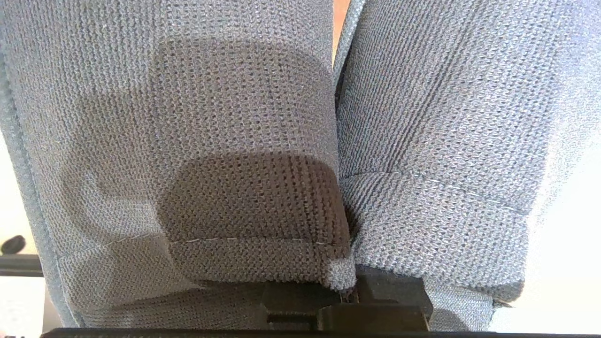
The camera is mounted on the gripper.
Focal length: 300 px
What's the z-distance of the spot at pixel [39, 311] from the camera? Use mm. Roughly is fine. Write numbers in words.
Three hundred twenty-two millimetres.

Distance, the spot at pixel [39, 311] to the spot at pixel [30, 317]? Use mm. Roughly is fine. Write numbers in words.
Eleven millimetres.

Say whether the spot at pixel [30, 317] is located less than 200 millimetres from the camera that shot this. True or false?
False.

